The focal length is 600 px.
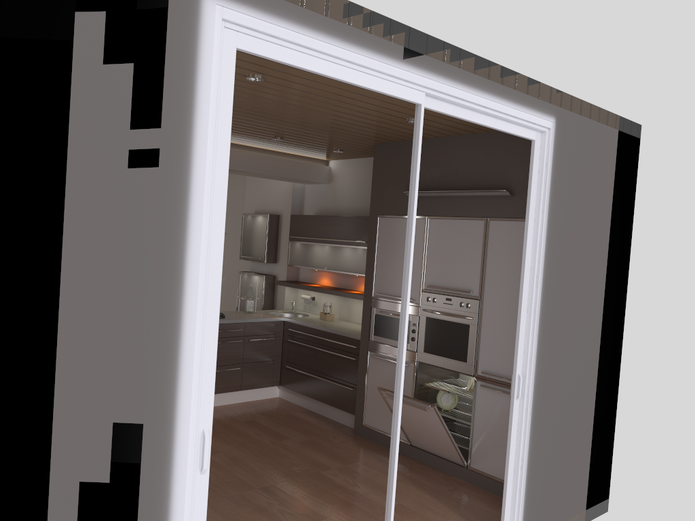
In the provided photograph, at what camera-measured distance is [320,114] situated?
14.4 feet

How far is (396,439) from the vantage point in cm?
296

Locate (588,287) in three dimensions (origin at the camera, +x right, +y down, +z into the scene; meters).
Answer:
(1.63, 0.18, 4.08)

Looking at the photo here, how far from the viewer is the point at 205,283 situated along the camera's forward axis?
2.19 meters

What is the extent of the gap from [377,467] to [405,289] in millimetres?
2428

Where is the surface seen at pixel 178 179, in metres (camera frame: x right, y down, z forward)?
(-0.58, -0.28, 2.07)

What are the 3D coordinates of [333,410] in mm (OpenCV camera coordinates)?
(-139, 1491, 5996)

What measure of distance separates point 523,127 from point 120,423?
8.84 feet

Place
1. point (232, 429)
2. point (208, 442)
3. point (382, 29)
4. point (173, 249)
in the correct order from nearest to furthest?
1. point (173, 249)
2. point (208, 442)
3. point (382, 29)
4. point (232, 429)

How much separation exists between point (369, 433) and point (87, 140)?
13.9 feet

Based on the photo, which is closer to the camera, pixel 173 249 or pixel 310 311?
pixel 173 249

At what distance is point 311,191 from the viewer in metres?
7.20

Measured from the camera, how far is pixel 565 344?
3925 mm

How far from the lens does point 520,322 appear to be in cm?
365

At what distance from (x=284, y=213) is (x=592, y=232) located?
4094 millimetres

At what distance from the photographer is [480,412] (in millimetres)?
4592

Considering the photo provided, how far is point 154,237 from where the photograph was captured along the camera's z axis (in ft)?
6.65

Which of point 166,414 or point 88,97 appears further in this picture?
point 166,414

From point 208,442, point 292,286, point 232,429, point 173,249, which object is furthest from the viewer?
point 292,286

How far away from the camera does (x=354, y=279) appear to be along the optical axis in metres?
6.58

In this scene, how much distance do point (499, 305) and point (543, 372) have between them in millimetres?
820

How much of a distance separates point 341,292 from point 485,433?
228cm
